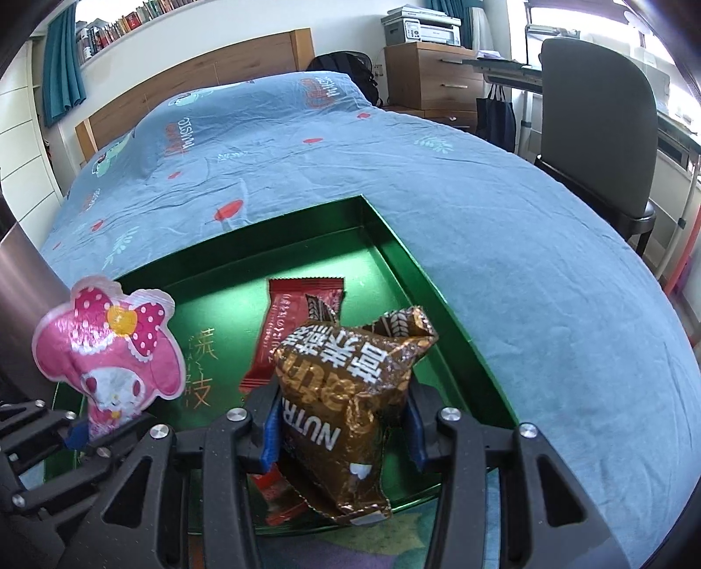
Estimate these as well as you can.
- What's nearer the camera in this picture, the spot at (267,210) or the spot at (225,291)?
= spot at (225,291)
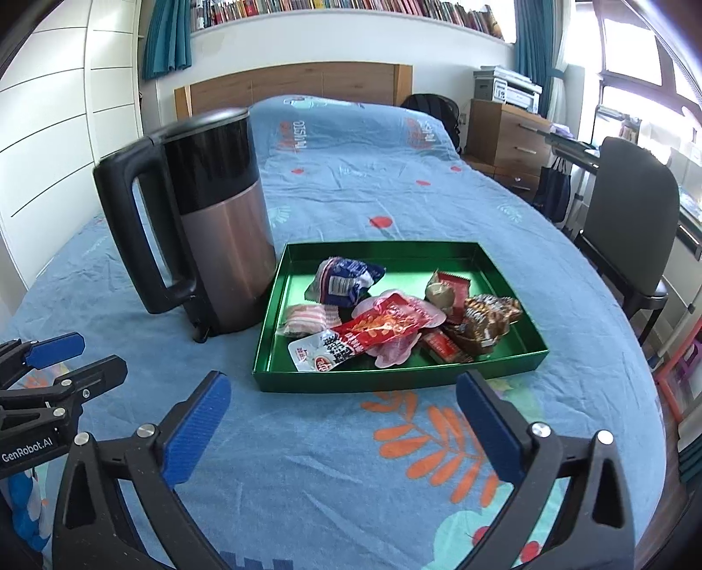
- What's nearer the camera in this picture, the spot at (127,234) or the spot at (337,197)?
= spot at (127,234)
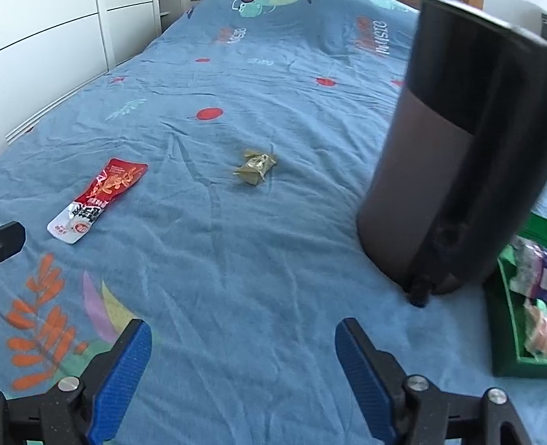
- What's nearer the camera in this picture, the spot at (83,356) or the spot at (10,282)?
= spot at (83,356)
